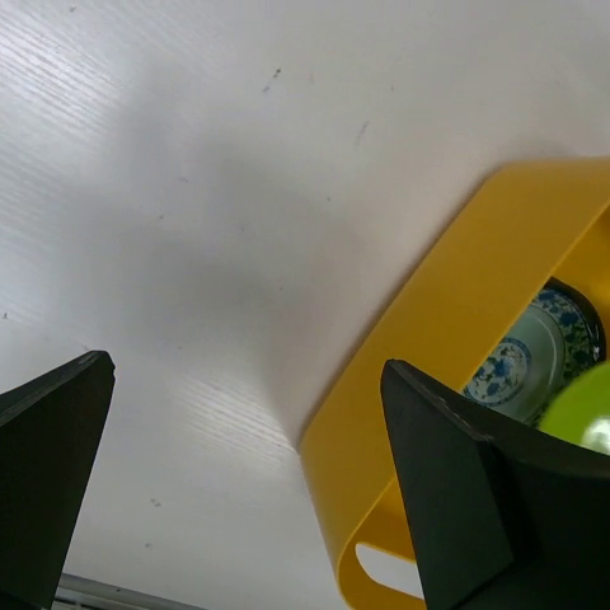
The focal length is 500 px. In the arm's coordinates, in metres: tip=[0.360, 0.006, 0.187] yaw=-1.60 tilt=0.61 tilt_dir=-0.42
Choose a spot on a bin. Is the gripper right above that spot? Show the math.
Bin: at (455, 305)
Going straight down, the gripper lands at: (182, 250)
Offset right in the image ≈ 0.145 m
Offset up in the image ≈ -0.024 m
Image right, in the arm's axes = (cos(yaw), sin(yaw)) = (cos(-1.60), sin(-1.60)) = (-0.029, -1.000)
Image up, in the arm's axes = (-sin(yaw), cos(yaw)) = (1.000, -0.029)
Move = offset right × image right + offset up × image up = 0.145 × (-0.029, -1.000) + (-0.024) × (1.000, -0.029) = (-0.028, -0.144) m
Target = tip + move = (0.360, 0.006) + (-0.028, -0.144) = (0.332, -0.138) m
Distance to move = √((-0.028)² + (-0.144)²) = 0.147 m
Lined up (within 0.02 m)? 0.147 ≥ 0.02, so no
